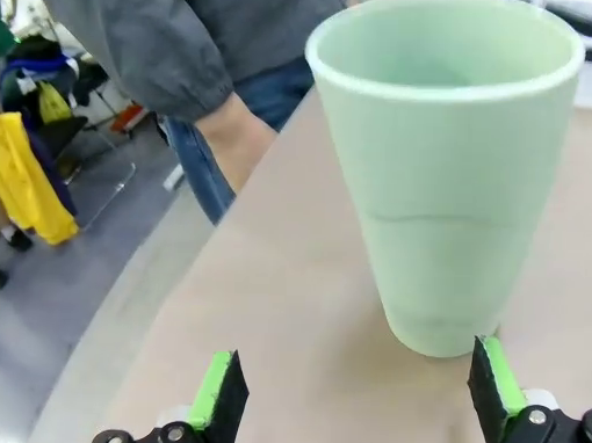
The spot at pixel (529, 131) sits 3.8 inches from the camera.
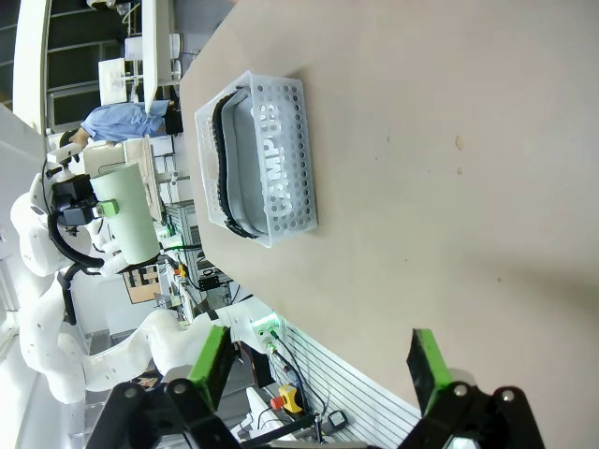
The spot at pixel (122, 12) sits 170.1 inches from the camera.
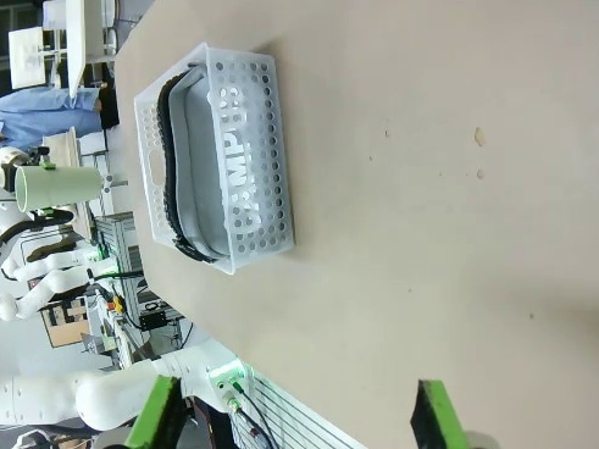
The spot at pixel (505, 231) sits 9.5 inches from the camera.
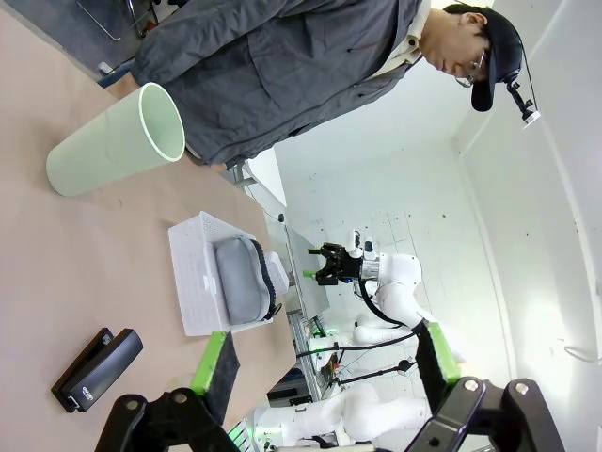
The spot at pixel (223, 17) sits 19.6 inches from the camera.
